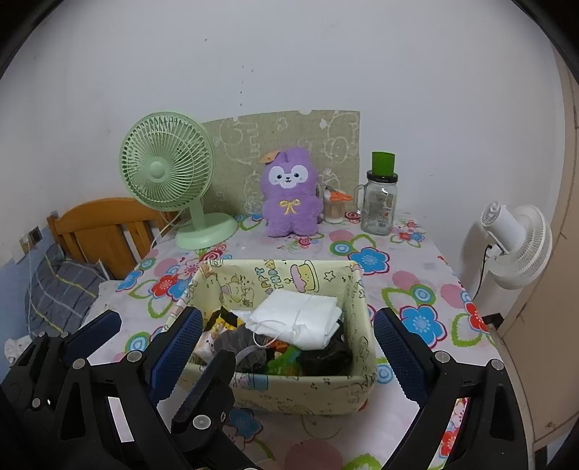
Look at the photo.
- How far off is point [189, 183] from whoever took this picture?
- about 390 mm
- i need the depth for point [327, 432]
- about 169 mm
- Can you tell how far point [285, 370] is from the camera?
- about 207 mm
